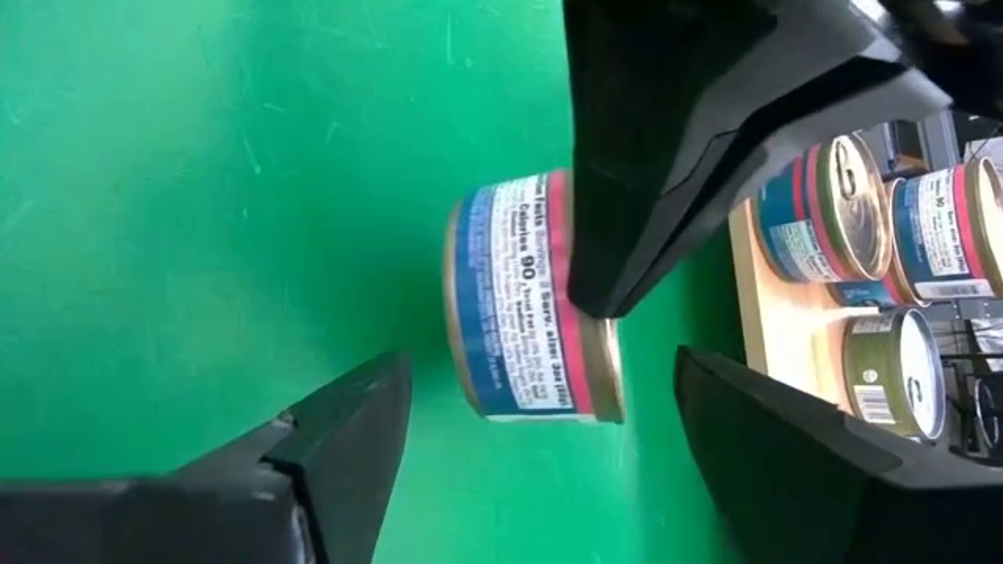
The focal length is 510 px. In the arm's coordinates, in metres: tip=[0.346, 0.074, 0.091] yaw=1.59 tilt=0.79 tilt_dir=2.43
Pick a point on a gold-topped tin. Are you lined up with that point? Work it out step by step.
Gold-topped tin: at (525, 298)
Going straight down, the gripper lands at: (468, 371)
Offset right in the picture ≈ 0.007 m
Offset up in the picture ≈ 0.018 m
Picture right, in the arm's axes = (cos(yaw), sin(yaw)) = (cos(1.59), sin(1.59)) = (-0.019, 1.000)
Picture up, in the arm's axes = (-sin(yaw), cos(yaw)) = (-1.000, -0.019)
Move = offset right × picture right + offset up × picture up = 0.007 × (-0.019, 1.000) + 0.018 × (-1.000, -0.019) = (-0.018, 0.007) m
Goal = tip + move = (0.346, 0.074) + (-0.018, 0.007) = (0.328, 0.081) m
Length of the move = √((-0.018)² + 0.007²) = 0.019 m
Lined up (within 0.02 m)? 0.019 < 0.02, so yes
